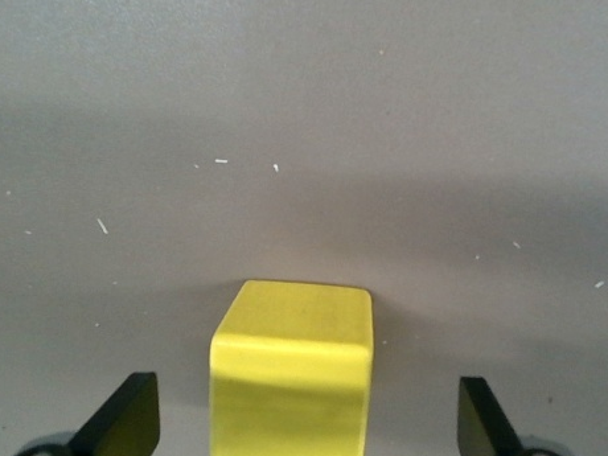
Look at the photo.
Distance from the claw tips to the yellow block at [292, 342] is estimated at 20 mm.
